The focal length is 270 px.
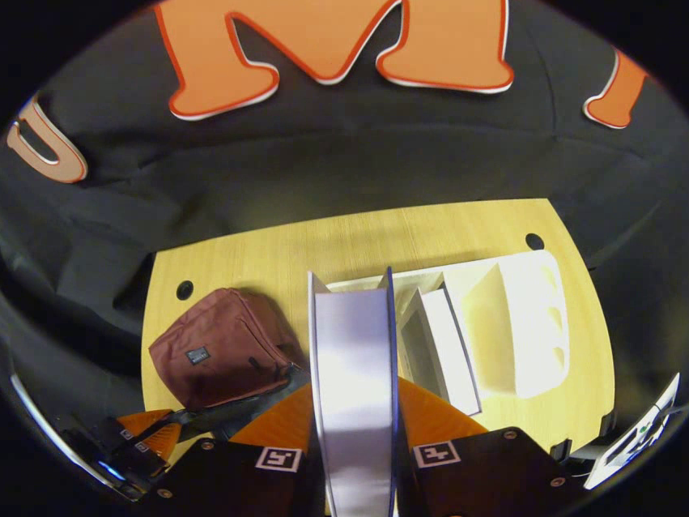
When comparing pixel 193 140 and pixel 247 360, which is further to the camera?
pixel 247 360

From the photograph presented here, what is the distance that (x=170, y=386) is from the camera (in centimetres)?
33.9

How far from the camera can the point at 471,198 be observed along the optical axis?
533mm

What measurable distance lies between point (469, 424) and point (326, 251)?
0.487m

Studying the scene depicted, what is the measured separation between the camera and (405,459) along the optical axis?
60mm

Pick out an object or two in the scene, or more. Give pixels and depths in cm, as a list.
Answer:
- bag [223,346]: 37.6 cm
- shelf [522,322]: 27.8 cm

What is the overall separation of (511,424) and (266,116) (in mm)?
658

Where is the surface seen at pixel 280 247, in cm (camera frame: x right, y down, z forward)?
(-14.1, -2.8, 56.2)

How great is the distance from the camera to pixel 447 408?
0.092 meters

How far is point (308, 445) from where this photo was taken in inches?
2.84

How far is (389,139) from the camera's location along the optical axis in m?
0.302

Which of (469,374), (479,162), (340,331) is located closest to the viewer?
(340,331)

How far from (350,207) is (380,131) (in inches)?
9.65

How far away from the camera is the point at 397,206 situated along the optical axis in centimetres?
53.3

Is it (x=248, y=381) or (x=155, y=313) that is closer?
(x=248, y=381)

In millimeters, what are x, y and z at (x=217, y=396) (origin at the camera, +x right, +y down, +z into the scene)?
(-219, 263, 346)

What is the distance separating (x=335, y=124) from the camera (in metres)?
0.267

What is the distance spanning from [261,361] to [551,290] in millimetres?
457
